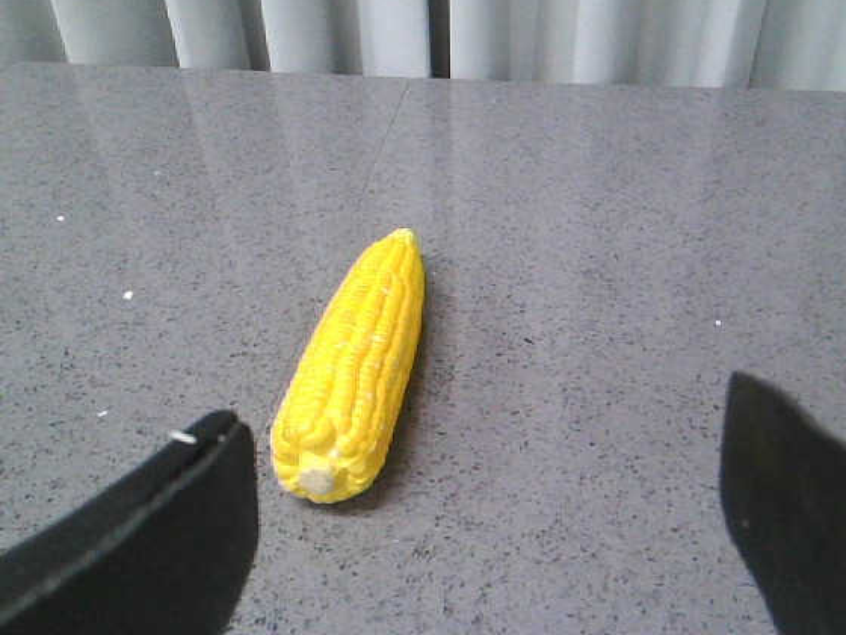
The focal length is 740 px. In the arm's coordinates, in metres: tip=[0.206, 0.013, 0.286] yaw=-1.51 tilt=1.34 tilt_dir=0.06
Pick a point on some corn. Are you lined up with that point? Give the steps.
Corn: at (355, 365)
Going straight down, the gripper lands: below the image
Error right in the image ≈ -0.060 m
Error up in the image ≈ 0.157 m
Image right, in the arm's axes = (cos(yaw), sin(yaw)) = (cos(-1.51), sin(-1.51)) = (0.061, -0.998)
Image up, in the arm's axes = (-sin(yaw), cos(yaw)) = (0.998, 0.061)
Move = error right × image right + error up × image up = -0.060 × (0.061, -0.998) + 0.157 × (0.998, 0.061) = (0.153, 0.069) m
Target = tip + move = (0.206, 0.013) + (0.153, 0.069) = (0.359, 0.082) m
Distance to move = √(0.153² + 0.069²) = 0.168 m
Lined up (within 0.02 m)? 0.168 ≥ 0.02, so no
